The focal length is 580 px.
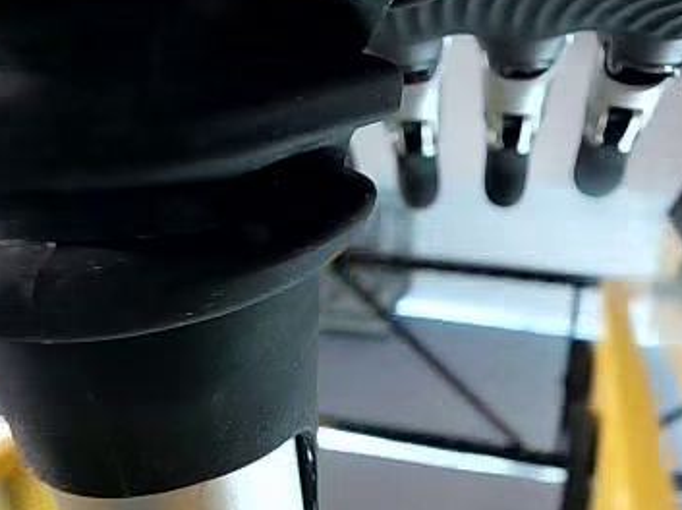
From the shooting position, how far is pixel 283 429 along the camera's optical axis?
86 millimetres

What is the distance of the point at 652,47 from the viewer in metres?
0.112

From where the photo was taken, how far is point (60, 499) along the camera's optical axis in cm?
8.5

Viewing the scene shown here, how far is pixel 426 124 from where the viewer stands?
165 millimetres

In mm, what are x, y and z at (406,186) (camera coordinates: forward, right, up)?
(189, 22, 22)

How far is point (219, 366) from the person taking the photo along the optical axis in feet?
0.248

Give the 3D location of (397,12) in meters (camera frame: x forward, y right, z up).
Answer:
(0.099, 0.010, 0.041)

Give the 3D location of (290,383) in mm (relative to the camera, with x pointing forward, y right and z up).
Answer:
(84, -7, -18)

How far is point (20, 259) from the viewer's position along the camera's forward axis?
63mm

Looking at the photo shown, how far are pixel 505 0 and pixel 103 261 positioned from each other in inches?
2.85

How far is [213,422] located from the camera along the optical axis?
78mm

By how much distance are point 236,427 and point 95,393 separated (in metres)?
0.018

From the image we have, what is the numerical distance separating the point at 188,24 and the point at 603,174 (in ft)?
0.507

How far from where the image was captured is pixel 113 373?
0.238 ft

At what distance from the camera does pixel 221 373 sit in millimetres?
76
